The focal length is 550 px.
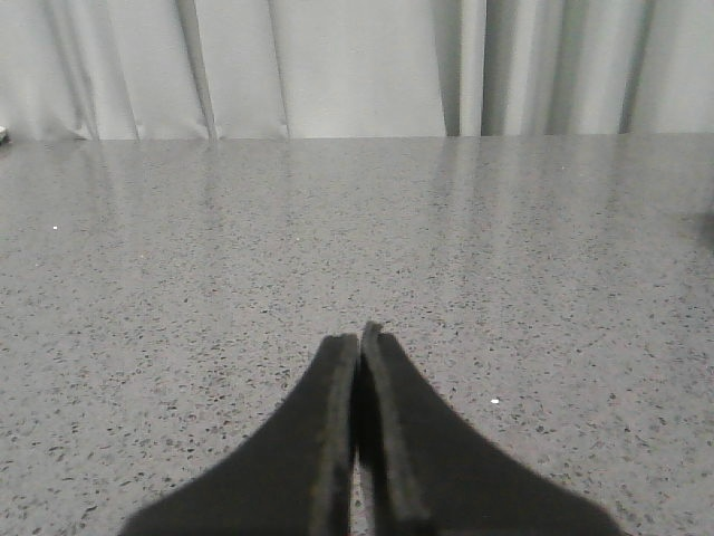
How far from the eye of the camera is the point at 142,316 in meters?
0.30

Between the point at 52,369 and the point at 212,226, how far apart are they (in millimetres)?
178

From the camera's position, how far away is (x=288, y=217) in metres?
0.43

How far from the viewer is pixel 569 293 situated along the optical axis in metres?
0.32

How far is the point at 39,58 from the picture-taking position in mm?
634

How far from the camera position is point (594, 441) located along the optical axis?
21.0 centimetres

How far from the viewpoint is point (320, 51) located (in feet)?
2.12

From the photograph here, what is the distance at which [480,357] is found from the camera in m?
0.26

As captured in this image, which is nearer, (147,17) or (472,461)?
(472,461)

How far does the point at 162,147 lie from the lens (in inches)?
25.02

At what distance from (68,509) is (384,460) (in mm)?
158

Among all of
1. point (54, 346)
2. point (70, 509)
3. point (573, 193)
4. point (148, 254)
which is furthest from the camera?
point (573, 193)

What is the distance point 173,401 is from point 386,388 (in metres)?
0.17

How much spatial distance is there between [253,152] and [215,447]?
0.45 metres

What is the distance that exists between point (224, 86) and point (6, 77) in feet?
0.84

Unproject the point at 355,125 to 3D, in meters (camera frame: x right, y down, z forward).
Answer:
(-0.003, -0.145, 0.675)

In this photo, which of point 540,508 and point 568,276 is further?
point 568,276

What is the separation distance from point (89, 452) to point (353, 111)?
0.53m

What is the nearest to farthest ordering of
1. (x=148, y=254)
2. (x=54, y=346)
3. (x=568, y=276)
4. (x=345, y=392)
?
1. (x=345, y=392)
2. (x=54, y=346)
3. (x=568, y=276)
4. (x=148, y=254)

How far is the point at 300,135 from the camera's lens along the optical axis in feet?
2.25

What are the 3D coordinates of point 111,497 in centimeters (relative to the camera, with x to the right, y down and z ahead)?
(-8.5, 8.7, 18.9)

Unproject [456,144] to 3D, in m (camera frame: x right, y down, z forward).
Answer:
(0.115, -0.115, 0.637)

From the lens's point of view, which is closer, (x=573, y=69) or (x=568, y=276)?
(x=568, y=276)
